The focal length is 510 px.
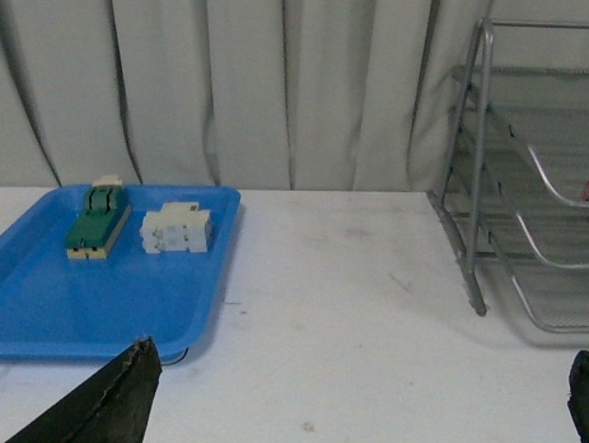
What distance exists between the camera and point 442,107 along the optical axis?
0.686 meters

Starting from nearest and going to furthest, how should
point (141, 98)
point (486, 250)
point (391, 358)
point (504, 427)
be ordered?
point (504, 427) < point (391, 358) < point (486, 250) < point (141, 98)

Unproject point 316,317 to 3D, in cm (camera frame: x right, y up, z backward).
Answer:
(2.2, -9.9, -52.0)

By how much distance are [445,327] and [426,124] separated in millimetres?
313

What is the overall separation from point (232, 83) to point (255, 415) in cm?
42.8

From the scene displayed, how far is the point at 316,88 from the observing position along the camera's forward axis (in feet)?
2.214

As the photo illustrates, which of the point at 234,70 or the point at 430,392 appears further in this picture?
the point at 234,70

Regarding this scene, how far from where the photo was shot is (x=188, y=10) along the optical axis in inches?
24.47

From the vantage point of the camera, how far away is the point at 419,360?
46.6cm

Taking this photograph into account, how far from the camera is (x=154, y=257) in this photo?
61.5cm

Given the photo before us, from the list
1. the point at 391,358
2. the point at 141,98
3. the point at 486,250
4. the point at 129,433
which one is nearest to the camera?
the point at 129,433

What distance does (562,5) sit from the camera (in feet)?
2.013

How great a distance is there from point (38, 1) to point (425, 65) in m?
0.486

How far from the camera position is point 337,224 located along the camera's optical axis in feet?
2.265

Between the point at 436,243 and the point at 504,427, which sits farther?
the point at 436,243

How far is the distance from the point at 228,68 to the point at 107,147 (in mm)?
218

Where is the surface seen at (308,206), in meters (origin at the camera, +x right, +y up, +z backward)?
(0.021, 0.021, -0.736)

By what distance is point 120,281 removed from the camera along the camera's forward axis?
0.572 meters

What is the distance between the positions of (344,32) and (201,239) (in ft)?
1.030

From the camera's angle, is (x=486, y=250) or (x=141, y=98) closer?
(x=486, y=250)

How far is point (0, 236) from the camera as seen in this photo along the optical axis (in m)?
0.601

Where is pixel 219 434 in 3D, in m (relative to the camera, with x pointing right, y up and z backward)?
(-0.059, -0.167, -0.393)

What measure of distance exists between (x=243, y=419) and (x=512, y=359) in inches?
10.03
